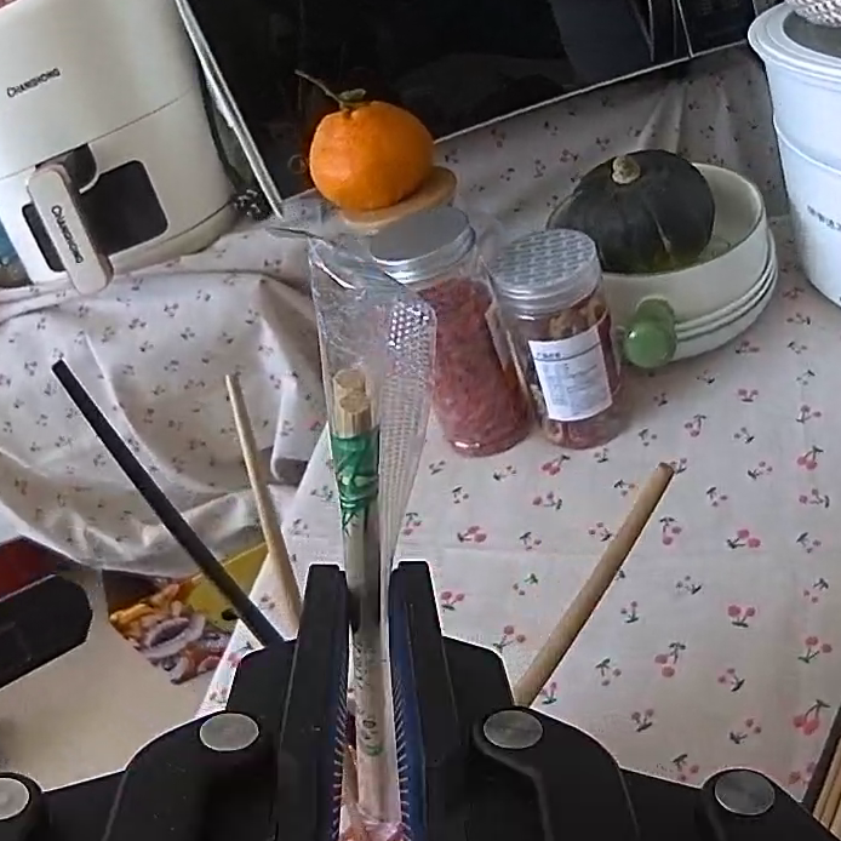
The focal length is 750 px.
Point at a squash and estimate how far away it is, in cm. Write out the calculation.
Pixel: (370, 153)
Endpoints: (312, 138), (428, 175)
Size in the image = sqrt((428 - 312)^2 + (175 - 138)^2) = 122 px
Real size ≈ 8.1 cm
Distance from the camera = focal length * real size / size in the image = 750 * 8.1 / 122 = 49.8 cm
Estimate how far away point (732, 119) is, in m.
0.61
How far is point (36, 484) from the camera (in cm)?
70.2
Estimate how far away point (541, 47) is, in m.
0.54
